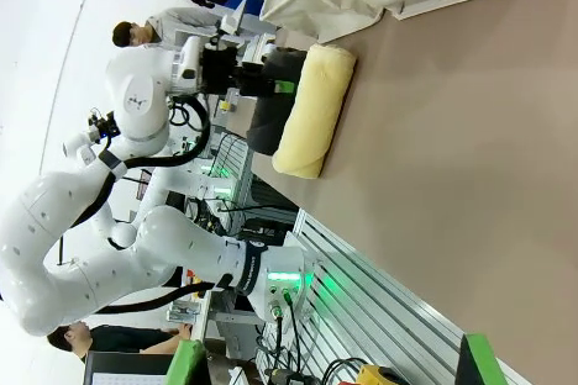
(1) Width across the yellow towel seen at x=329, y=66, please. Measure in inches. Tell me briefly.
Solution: From the image, the width of the yellow towel seen at x=329, y=66 is estimated at 2.7in.
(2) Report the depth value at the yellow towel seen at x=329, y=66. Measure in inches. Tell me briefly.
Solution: The z-distance from the camera to the yellow towel seen at x=329, y=66 is 25.2in.
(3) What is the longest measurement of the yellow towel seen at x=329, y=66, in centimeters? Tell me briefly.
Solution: The estimated length of the yellow towel seen at x=329, y=66 is 20.6cm.
